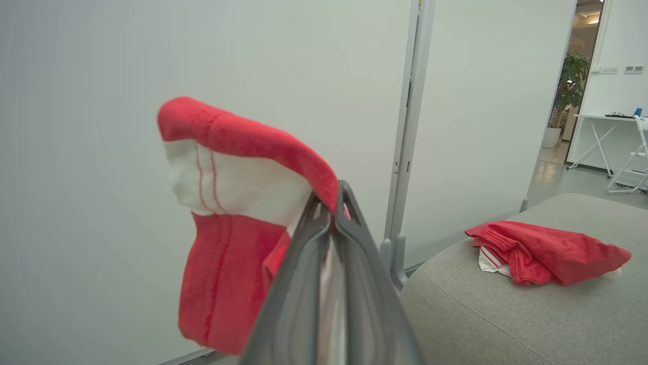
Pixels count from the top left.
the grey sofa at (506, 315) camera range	39.9 cm
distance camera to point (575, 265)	39.9 cm
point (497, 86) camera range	87.2 cm
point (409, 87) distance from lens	69.6 cm
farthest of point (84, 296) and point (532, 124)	Point (532, 124)
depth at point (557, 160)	346.6 cm
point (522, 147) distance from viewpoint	109.2 cm
